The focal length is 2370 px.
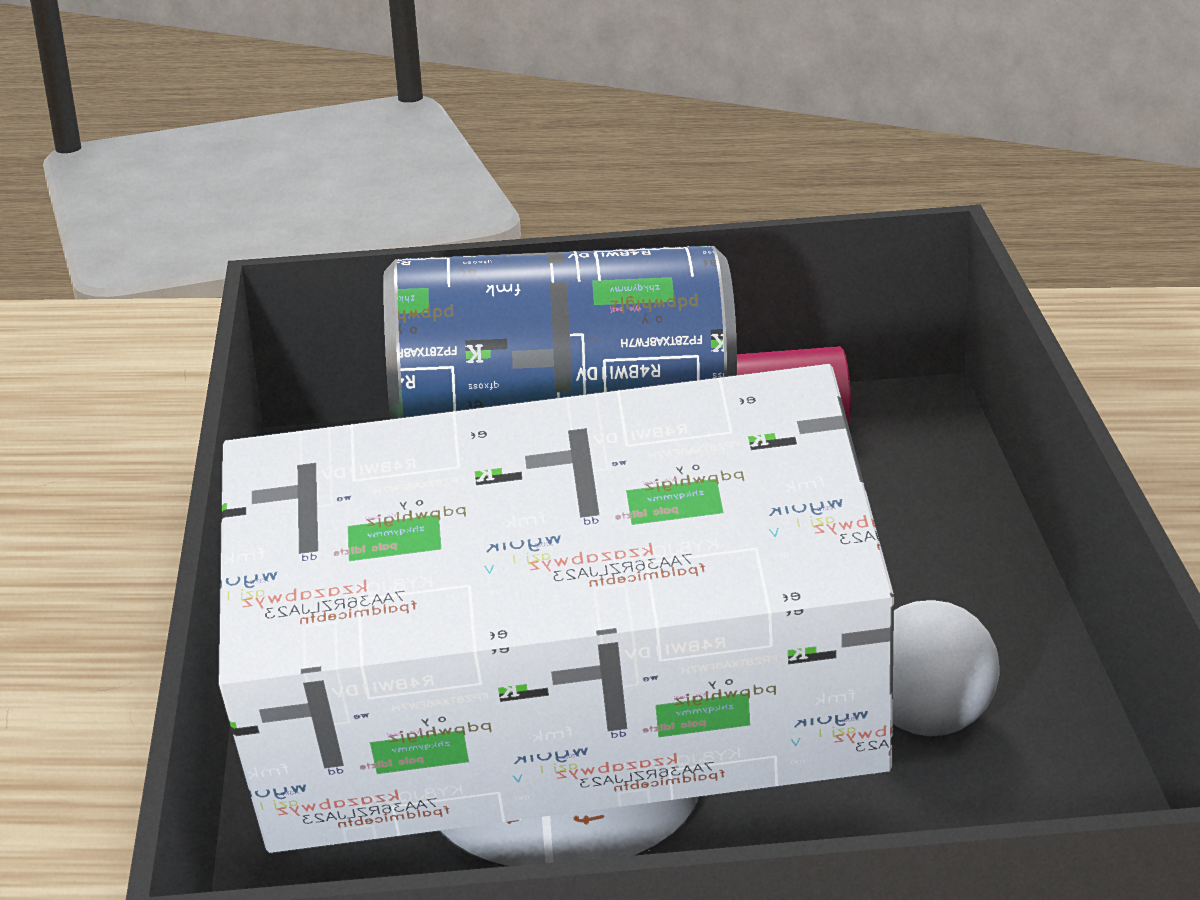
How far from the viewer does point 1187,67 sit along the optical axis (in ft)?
11.480

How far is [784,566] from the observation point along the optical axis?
0.638 meters

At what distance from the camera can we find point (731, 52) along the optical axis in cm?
385.9

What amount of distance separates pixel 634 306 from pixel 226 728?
7.89 inches

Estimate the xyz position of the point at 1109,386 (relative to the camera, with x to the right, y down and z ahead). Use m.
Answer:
(0.208, -0.026, 0.965)

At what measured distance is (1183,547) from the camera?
85.2 centimetres

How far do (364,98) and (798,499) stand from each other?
3.439m

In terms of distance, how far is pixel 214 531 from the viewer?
77.7cm

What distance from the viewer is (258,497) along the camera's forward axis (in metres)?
0.673

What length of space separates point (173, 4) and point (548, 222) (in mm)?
1236

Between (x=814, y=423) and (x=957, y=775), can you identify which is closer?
(x=814, y=423)

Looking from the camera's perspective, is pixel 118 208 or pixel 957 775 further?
pixel 118 208

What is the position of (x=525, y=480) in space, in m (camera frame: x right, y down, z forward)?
(-0.021, 0.009, 0.670)

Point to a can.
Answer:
(553, 325)

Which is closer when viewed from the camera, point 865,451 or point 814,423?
point 814,423

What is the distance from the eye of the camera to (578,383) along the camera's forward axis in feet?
2.698

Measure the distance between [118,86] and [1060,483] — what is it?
3.511 m

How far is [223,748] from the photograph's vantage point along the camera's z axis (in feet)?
2.482
